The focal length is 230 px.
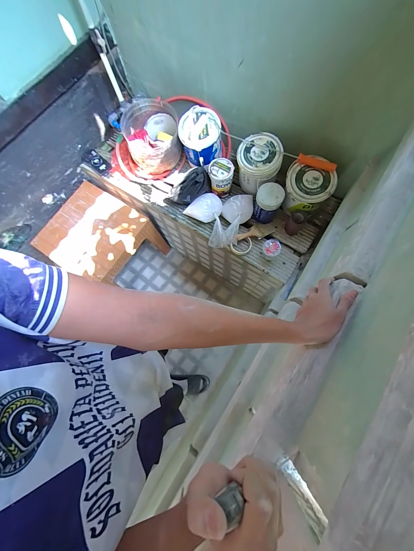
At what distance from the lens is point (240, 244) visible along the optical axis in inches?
41.50

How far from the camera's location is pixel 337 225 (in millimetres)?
769

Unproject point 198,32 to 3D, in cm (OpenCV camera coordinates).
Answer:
(-2.9, -84.2, 78.2)

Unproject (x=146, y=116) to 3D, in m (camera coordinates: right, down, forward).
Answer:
(-0.269, -0.714, 1.012)

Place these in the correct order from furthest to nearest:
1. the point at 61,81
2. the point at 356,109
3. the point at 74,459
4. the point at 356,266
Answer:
1. the point at 61,81
2. the point at 356,109
3. the point at 356,266
4. the point at 74,459

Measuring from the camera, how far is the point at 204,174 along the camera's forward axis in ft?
3.251

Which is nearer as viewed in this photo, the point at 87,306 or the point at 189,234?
the point at 87,306

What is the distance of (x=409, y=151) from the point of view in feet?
1.645

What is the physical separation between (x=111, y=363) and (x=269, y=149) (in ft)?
3.105

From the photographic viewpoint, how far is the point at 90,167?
1123 millimetres

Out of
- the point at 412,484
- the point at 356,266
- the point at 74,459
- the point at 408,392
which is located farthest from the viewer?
the point at 356,266

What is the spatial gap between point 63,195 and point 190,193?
685 millimetres

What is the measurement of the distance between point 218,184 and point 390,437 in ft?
3.305

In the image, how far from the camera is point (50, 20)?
0.759 meters

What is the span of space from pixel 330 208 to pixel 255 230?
1.168ft

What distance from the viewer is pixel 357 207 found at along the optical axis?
0.741 meters

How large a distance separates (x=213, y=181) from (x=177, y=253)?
0.753 m

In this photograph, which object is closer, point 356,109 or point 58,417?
point 58,417

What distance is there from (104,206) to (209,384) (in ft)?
3.956

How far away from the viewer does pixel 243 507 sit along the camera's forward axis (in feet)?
0.626

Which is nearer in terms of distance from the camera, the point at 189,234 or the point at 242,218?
the point at 242,218

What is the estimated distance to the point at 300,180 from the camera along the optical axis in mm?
902

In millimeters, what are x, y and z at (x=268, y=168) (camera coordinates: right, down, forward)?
(250, -433, 918)
